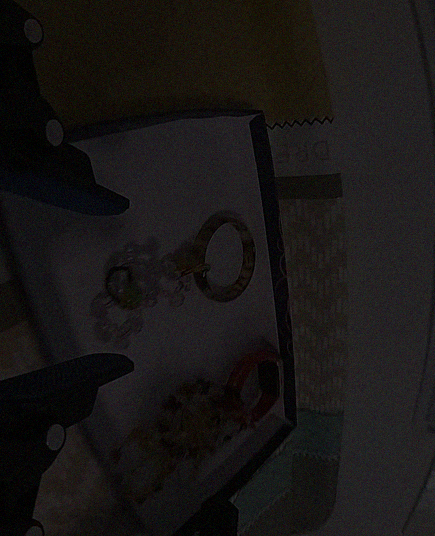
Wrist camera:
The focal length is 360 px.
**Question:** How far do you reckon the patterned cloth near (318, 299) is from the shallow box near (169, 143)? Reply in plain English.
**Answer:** The real-world distance between the patterned cloth near (318, 299) and the shallow box near (169, 143) is approximately 0.229 meters.

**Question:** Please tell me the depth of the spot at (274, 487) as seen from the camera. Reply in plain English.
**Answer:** In camera coordinates, the spot at (274, 487) has a depth of 0.382 meters.

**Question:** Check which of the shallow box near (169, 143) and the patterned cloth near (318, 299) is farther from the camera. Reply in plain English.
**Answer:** Of the shallow box near (169, 143) and the patterned cloth near (318, 299), the camera is farther from the patterned cloth.

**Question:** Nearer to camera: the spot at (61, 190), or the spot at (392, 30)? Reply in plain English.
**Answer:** Comparing the spot at (61, 190) with the spot at (392, 30), the nearer to the camera is the spot at (61, 190).

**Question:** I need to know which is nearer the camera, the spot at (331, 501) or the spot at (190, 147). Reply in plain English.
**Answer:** Of the spot at (331, 501) and the spot at (190, 147), the one in front from the camera's view is the spot at (190, 147).

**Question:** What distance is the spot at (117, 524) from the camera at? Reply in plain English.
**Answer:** The spot at (117, 524) has a depth from the camera of 0.211 meters.

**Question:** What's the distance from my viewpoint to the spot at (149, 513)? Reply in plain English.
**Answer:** The depth of the spot at (149, 513) is 0.232 meters.

